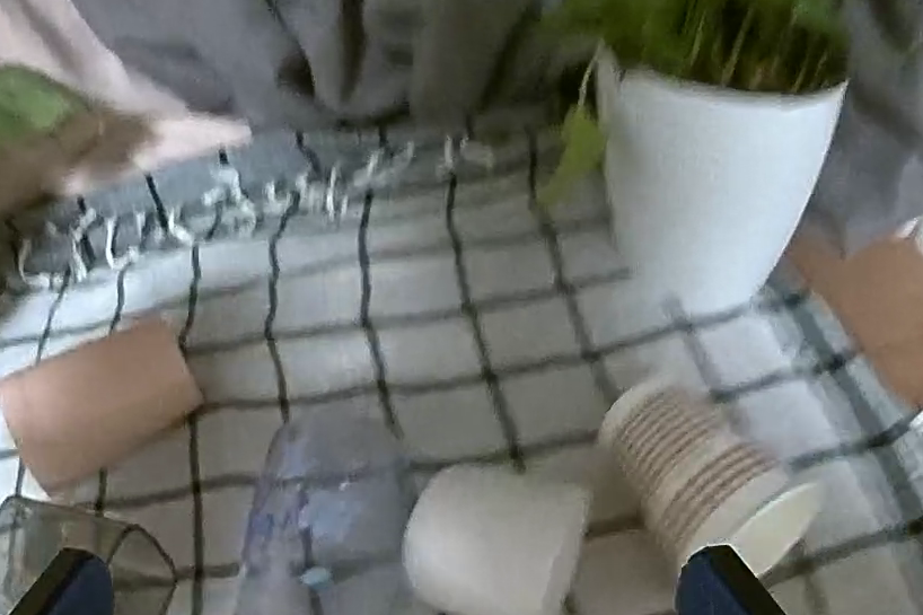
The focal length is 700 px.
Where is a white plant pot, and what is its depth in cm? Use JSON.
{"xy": [712, 173], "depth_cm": 30.9}
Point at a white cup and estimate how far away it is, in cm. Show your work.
Location: (493, 539)
Endpoints: (407, 527), (576, 569)
Size in the image = sqrt((576 - 407)^2 + (569 - 527)^2) = 174 px
Physical size: about 6.9 cm
Distance from the camera = focal length * physical size / size in the image = 700 * 6.9 / 174 = 27.8 cm
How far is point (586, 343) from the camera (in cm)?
38.9
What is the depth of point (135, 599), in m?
0.318
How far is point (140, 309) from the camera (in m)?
0.470
